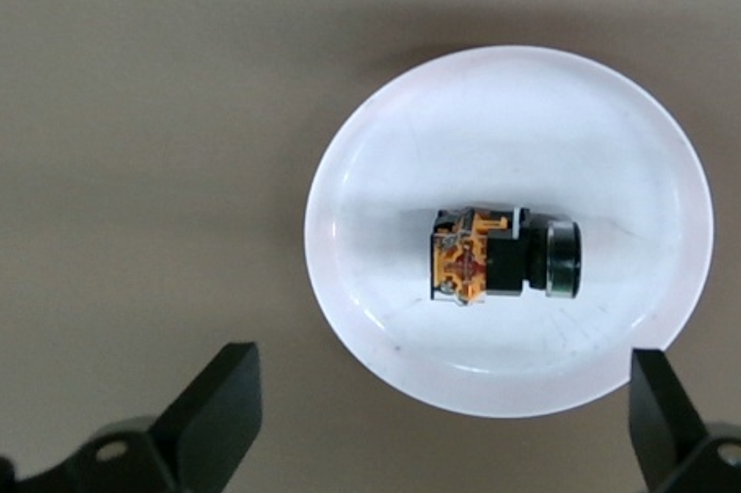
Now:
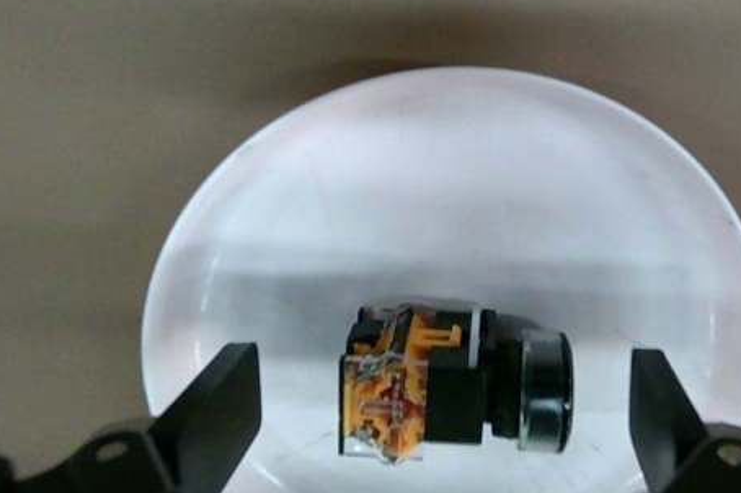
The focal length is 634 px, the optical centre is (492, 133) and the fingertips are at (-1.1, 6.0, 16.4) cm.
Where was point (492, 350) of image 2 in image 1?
[527, 228]
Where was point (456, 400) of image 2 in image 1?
[505, 262]
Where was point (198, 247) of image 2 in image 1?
[335, 171]
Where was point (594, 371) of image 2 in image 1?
[599, 253]
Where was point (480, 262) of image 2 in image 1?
[518, 175]
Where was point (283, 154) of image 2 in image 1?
[387, 108]
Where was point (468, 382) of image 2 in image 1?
[512, 248]
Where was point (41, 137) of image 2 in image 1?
[228, 102]
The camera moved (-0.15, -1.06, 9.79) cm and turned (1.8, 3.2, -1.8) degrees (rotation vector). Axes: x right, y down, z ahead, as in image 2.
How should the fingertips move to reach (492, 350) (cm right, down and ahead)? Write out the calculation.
In image 1: (527, 228)
Lens distortion: small
Corrected for the turn = (527, 228) rotated by (-1.8, -3.2, 1.8) degrees = (488, 249)
Disparity in y = 249 - 350 = -101 px
Pixels from centre = 249 - 133 = 116 px
Depth = (focal length * move down - pixels from centre * move ahead) / disparity = (634 * (-1.06) - 116 * 9.79) / (-101) = (-672.04 - 1135.64) / (-101) = -1807.68 / (-101) = 17.9 cm
Right of the camera = (x - centre x) * depth / focal length = (492 - 492) * 17.9 / 634 = 0.0 cm
Down from the camera = (y - centre y) * depth / focal length = (350 - 133) * 17.9 / 634 = 6.1 cm
Offset = (right, down, depth) - fingertips = (0.0, 6.1, 17.9) - (-1.1, 6.0, 16.4) = (1.1, 0.1, 1.5) cm
Would the fingertips close on that exact spot? maybe
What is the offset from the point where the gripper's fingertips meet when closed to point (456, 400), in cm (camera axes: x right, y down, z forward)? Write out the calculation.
In image 1: (505, 262)
Lens distortion: small
Corrected for the turn = (505, 262) rotated by (-1.8, -3.2, 1.8) degrees = (465, 283)
Disparity in y = 283 - 400 = -117 px
Pixels from centre = 283 - 133 = 150 px
Depth = (focal length * move down - pixels from centre * move ahead) / disparity = (634 * (-1.06) - 150 * 9.79) / (-117) = (-672.04 - 1468.5) / (-117) = -2140.54 / (-117) = 18.3 cm
Right of the camera = (x - centre x) * depth / focal length = (456 - 492) * 18.3 / 634 = -1.0 cm
Down from the camera = (y - centre y) * depth / focal length = (400 - 133) * 18.3 / 634 = 7.7 cm
Offset = (right, down, depth) - fingertips = (-1.0, 7.7, 18.3) - (-1.1, 6.0, 16.4) = (0.1, 1.7, 1.9) cm
Would the fingertips close on that exact spot? no
